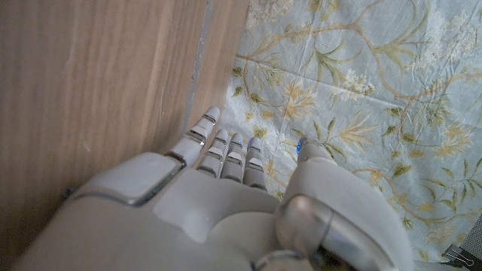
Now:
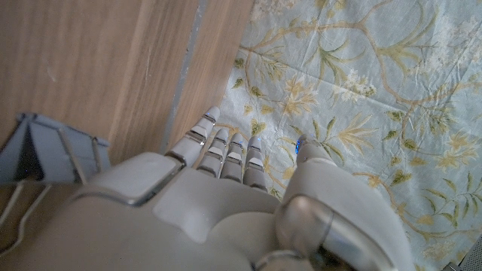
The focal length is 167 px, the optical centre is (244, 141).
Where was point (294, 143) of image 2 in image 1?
[296, 145]
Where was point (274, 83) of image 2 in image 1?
[273, 88]
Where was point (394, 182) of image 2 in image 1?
[395, 175]
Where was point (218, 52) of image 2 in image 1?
[218, 69]
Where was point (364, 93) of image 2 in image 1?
[363, 92]
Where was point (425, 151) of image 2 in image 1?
[424, 143]
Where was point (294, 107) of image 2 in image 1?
[294, 110]
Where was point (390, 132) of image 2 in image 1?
[389, 127]
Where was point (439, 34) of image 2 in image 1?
[432, 29]
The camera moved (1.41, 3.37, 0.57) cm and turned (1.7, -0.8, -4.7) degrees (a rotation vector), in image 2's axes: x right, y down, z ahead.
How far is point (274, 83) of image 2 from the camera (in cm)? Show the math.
In image 1: (273, 88)
Lens distortion: small
With the camera's turn undone = (273, 88) rotated by (-1.7, 0.8, 4.7) degrees = (279, 96)
Disparity in y = 96 − 83 = 13 px
Pixels from centre = 96 − 141 = -45 px
Depth = (focal length × move down − pixels from centre × move ahead) / disparity = (167 × 3.37 − (-45) × 0.57) / 13 = (562.79 − (-25.65)) / 13 = 588.44 / 13 = 45.3 cm
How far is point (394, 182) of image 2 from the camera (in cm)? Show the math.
In image 1: (395, 175)
Lens distortion: small
With the camera's turn undone = (395, 175) rotated by (-1.7, 0.8, 4.7) degrees = (397, 193)
Disparity in y = 193 − 182 = 11 px
Pixels from centre = 193 − 141 = 52 px
Depth = (focal length × move down − pixels from centre × move ahead) / disparity = (167 × 3.37 − 52 × 0.57) / 11 = (562.79 − 29.64) / 11 = 533.15 / 11 = 48.5 cm
